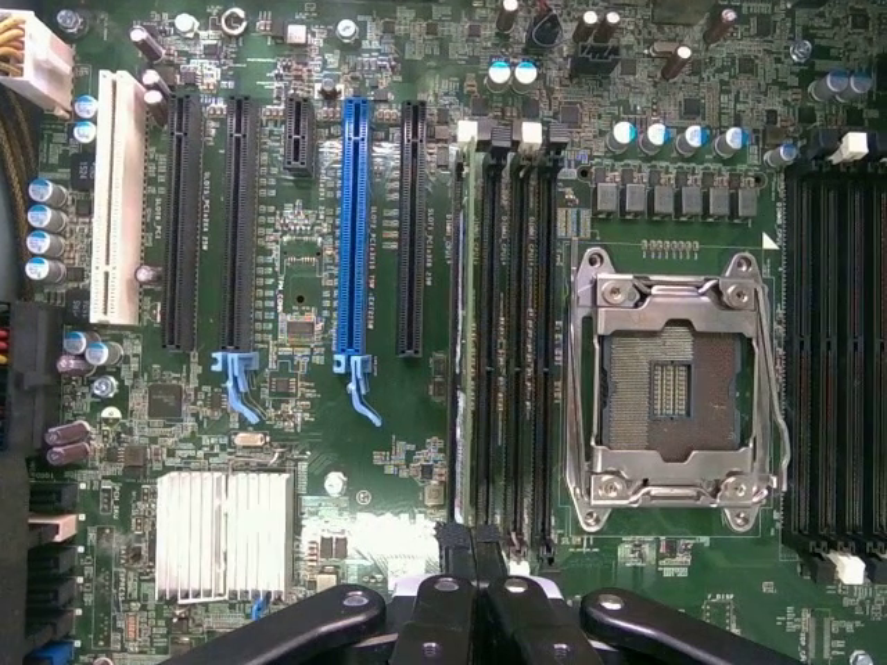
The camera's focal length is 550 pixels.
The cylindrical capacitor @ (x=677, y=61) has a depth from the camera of twenty centimetres.
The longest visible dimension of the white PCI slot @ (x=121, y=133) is nine centimetres.
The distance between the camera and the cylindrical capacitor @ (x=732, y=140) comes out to twenty centimetres.
